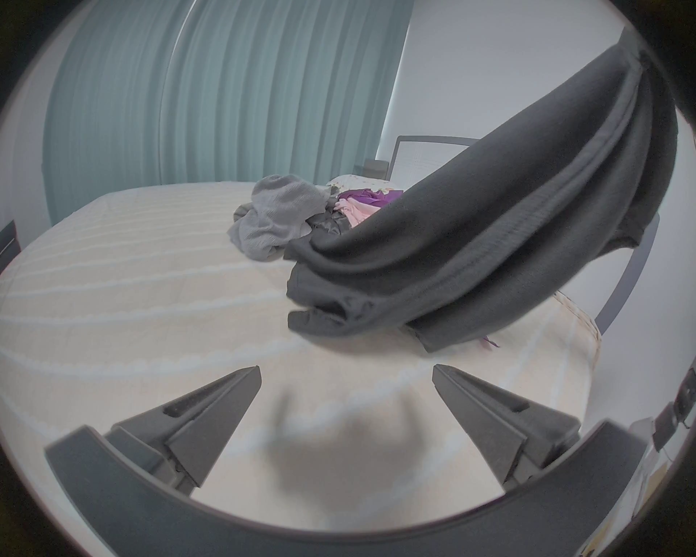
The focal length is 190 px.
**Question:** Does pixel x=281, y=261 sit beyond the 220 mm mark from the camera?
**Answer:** Yes.

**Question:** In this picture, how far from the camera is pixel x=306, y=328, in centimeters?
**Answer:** 18.5 cm.

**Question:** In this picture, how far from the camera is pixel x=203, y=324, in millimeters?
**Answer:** 167 mm.

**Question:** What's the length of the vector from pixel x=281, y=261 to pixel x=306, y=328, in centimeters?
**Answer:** 15.7 cm.

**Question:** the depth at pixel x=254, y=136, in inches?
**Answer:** 41.4 in.

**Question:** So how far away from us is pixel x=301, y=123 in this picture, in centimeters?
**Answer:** 111.6 cm.

